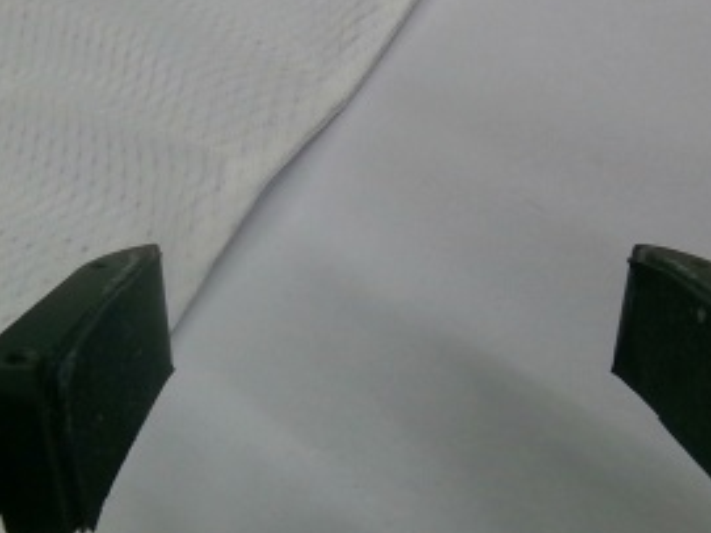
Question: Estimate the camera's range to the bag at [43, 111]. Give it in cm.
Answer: 19.7 centimetres.

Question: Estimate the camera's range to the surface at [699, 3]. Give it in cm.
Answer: 18.4 centimetres.

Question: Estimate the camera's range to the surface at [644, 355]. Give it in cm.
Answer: 8.8 centimetres.

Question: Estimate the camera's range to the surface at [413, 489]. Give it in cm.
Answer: 12.4 centimetres.

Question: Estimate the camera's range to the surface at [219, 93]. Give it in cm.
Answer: 18.8 centimetres.

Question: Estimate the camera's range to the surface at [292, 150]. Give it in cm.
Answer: 17.3 centimetres.

